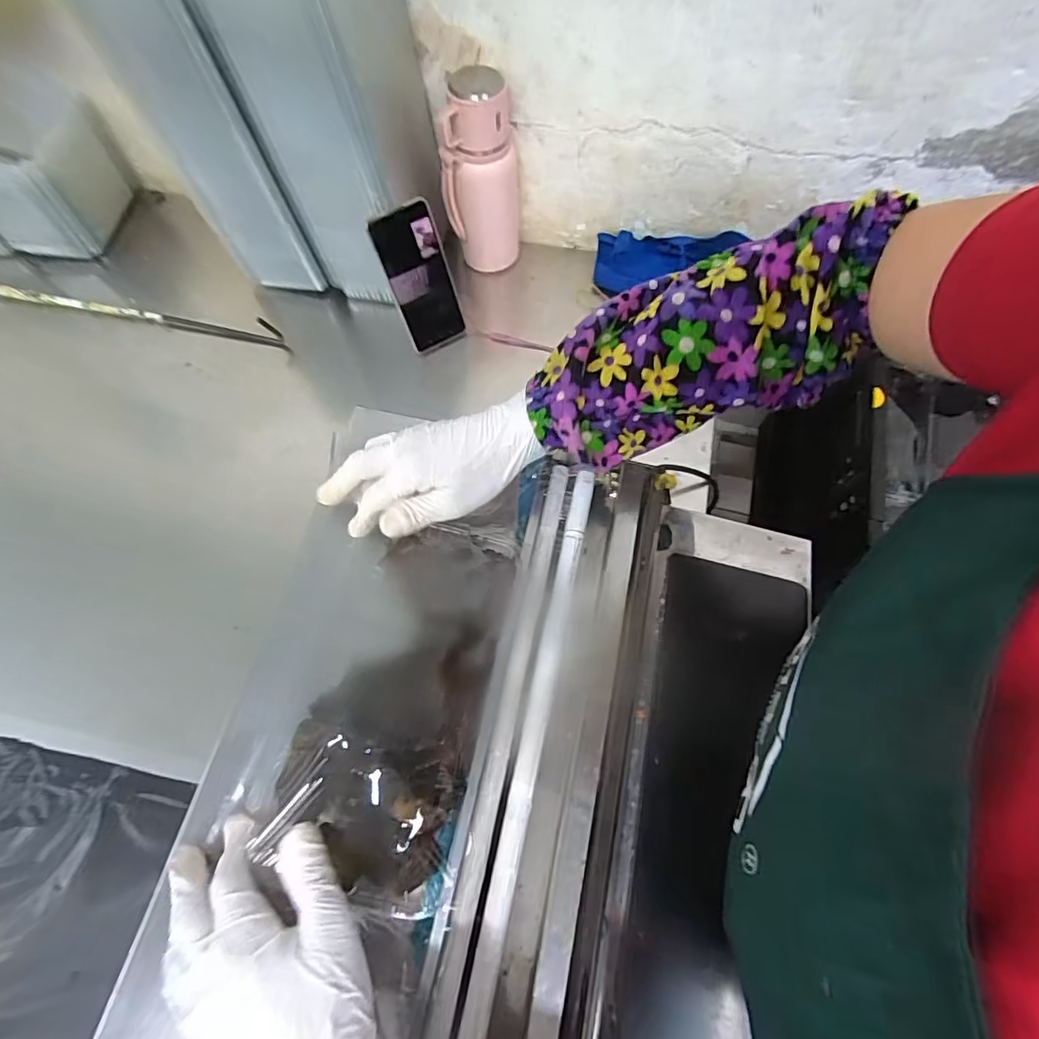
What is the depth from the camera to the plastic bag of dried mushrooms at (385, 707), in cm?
34.9
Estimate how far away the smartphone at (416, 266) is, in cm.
62.4
